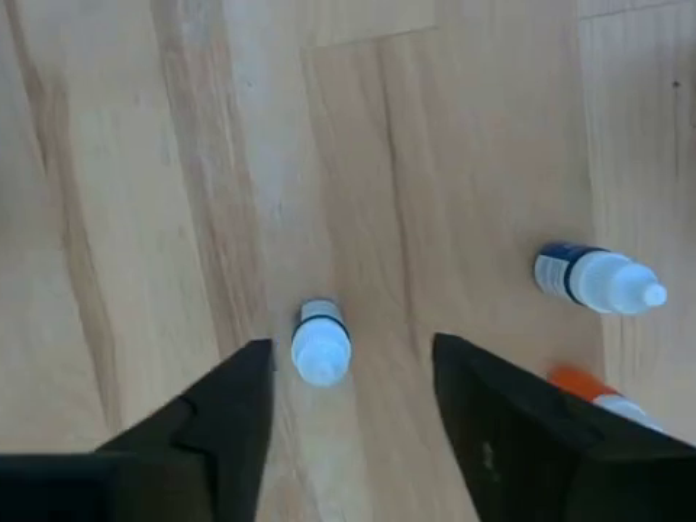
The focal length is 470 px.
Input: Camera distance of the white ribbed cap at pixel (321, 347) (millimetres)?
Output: 124 millimetres
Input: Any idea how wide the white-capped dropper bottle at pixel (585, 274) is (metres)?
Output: 0.016 metres
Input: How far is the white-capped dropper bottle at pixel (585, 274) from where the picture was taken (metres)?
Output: 0.133 metres
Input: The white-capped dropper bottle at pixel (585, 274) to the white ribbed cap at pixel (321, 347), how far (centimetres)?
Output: 7.9 centimetres
